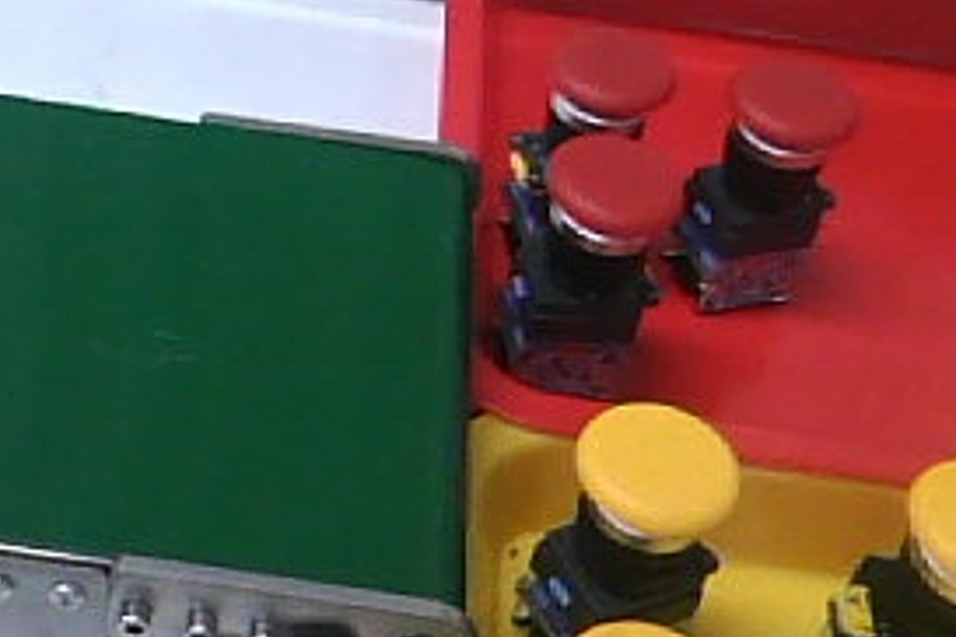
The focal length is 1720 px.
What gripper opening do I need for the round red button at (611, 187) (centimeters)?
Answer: 3.5cm
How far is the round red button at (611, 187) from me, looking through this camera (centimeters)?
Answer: 46.0cm
